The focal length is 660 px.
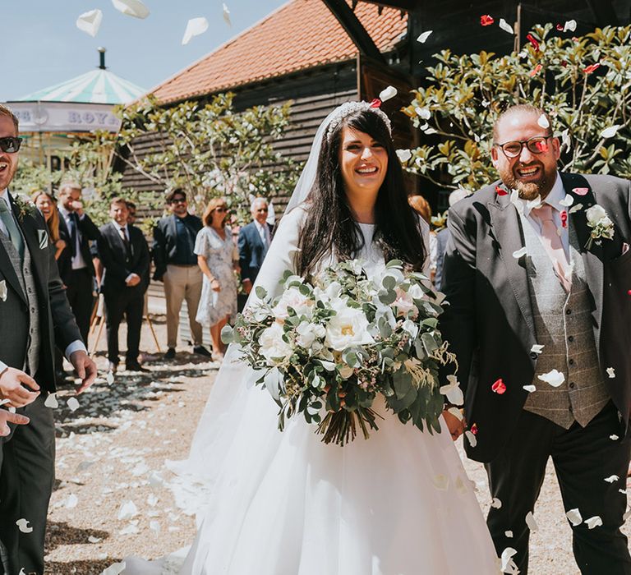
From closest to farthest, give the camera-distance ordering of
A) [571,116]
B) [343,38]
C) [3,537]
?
[3,537], [571,116], [343,38]

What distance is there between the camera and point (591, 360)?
2.72 metres

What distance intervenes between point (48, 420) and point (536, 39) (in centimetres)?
544

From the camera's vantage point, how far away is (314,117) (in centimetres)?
1249

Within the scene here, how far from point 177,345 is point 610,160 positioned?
25.5 feet

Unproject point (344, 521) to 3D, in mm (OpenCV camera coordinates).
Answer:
(107, 858, 2428)

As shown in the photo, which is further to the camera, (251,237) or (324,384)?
(251,237)

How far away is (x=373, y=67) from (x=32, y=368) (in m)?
7.71

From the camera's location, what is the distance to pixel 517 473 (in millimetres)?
2832

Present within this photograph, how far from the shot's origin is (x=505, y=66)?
19.2 feet

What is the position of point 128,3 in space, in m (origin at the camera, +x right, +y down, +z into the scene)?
(-0.69, -1.05, 2.44)

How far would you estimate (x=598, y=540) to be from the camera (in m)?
2.68

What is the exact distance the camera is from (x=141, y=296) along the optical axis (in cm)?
894

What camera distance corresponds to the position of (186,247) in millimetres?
9508

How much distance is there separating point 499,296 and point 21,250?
2065 mm

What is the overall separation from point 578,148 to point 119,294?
5792 mm

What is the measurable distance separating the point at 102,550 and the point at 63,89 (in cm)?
2338

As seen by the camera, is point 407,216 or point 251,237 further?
point 251,237

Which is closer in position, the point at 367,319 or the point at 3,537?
the point at 367,319

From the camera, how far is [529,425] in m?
2.79

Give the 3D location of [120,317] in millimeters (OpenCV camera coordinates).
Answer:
(-2562, 394, 8688)

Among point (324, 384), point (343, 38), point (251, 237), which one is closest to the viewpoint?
point (324, 384)

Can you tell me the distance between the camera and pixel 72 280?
8172 millimetres
